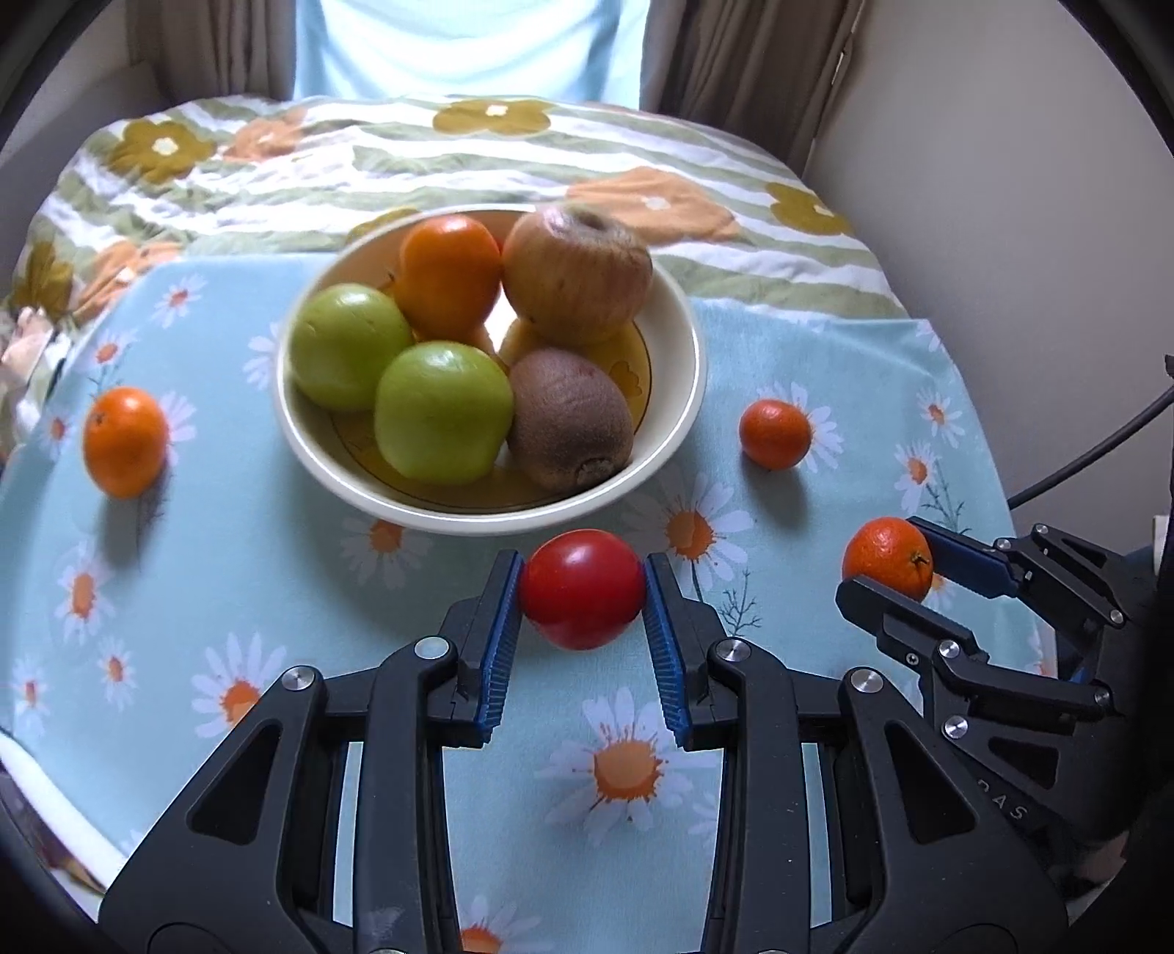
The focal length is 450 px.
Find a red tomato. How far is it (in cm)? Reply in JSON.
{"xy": [582, 587], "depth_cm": 10.3}
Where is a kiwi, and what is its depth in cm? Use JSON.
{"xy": [573, 418], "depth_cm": 16.0}
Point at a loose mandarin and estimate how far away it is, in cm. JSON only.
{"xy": [773, 434], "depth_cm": 19.4}
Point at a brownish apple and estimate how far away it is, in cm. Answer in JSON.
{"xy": [579, 271], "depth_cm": 17.5}
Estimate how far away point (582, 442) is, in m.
0.159
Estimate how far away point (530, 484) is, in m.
0.176
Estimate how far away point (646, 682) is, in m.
0.156
